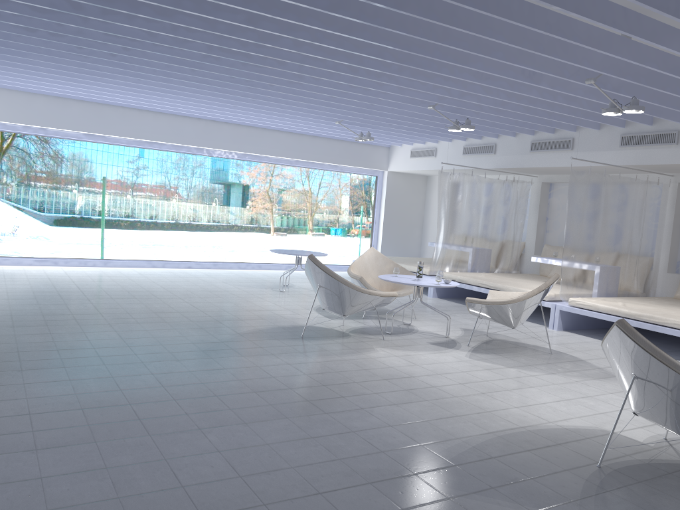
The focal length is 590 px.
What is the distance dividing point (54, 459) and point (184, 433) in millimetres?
603

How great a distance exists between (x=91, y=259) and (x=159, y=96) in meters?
2.89

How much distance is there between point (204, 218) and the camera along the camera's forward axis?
37.7 feet

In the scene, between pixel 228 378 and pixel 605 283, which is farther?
pixel 605 283

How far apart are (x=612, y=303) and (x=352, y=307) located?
10.2ft

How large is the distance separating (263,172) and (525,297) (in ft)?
25.5

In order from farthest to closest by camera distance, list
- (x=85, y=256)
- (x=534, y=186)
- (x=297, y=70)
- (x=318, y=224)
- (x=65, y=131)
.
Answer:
(x=318, y=224)
(x=85, y=256)
(x=534, y=186)
(x=65, y=131)
(x=297, y=70)

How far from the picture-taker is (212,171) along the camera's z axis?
1148 centimetres

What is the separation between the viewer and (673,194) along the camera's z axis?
25.2 ft

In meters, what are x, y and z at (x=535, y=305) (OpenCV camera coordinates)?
(1.81, 0.46, 5.45)

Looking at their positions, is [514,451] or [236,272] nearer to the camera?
[514,451]

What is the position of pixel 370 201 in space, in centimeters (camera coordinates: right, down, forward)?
(69, -122, 1344)

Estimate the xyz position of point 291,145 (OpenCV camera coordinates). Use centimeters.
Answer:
(-85, -192, 1034)

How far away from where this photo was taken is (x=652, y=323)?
5.88 metres

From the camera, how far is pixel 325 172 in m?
12.8

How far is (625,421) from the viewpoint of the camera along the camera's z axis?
3.71m

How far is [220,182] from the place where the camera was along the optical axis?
1158 centimetres

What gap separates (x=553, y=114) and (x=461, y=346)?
3295 millimetres

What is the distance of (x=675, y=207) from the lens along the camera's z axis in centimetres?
766

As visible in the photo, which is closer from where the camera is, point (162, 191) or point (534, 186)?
point (534, 186)

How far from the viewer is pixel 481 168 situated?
892 centimetres

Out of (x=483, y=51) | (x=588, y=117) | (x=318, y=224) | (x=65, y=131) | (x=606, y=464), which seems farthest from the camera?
(x=318, y=224)

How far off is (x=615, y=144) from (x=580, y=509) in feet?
19.4
